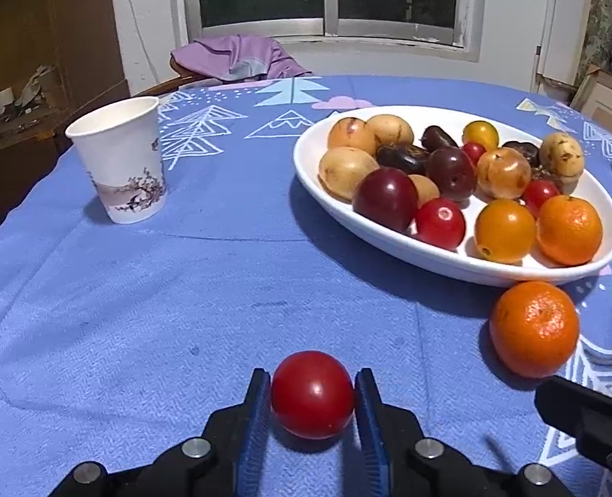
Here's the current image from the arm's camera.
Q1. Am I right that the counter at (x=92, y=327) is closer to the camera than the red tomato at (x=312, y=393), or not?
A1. no

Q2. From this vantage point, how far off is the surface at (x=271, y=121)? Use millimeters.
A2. 410 mm

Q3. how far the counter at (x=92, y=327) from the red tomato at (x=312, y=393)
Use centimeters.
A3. 13.7 cm

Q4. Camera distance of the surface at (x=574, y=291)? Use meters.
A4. 0.187 m

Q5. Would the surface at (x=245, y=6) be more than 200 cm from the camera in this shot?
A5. no

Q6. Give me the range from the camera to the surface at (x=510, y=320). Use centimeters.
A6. 14.1 cm

